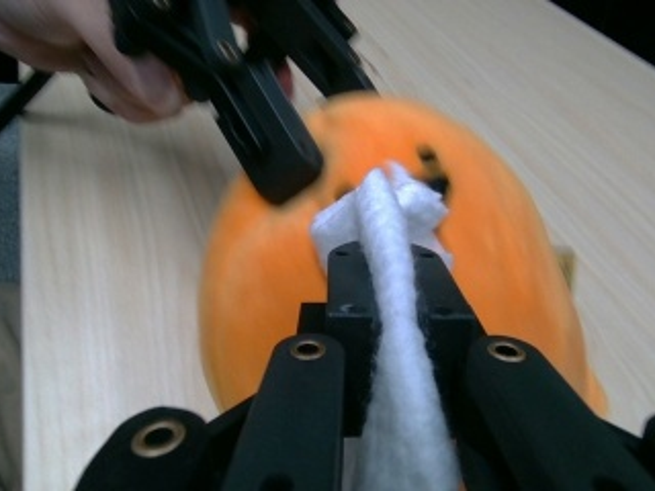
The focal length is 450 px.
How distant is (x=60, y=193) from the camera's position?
240 mm

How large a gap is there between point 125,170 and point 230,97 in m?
0.159

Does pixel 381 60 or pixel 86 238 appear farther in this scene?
pixel 381 60

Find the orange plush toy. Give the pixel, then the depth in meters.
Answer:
(473, 254), 0.120 meters

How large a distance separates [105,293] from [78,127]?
13.1 centimetres

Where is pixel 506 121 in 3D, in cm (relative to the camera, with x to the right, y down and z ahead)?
(14.6, -10.1, 35.8)

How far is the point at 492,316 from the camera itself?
11.3cm

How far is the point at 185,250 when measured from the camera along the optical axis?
8.89 inches

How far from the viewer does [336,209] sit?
0.114 meters

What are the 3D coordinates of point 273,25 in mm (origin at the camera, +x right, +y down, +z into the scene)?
(-22, -91, 184)

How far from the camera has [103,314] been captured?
0.197 meters

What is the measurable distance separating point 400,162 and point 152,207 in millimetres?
156

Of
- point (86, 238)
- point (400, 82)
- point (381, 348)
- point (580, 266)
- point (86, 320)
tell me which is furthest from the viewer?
point (400, 82)

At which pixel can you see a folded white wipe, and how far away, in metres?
[391,307], 0.082 metres

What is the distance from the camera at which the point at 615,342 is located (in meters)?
0.224

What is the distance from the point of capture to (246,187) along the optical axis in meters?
0.132

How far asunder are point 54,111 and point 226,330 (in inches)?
9.91

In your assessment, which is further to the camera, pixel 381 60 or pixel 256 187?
pixel 381 60

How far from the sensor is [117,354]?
185 millimetres
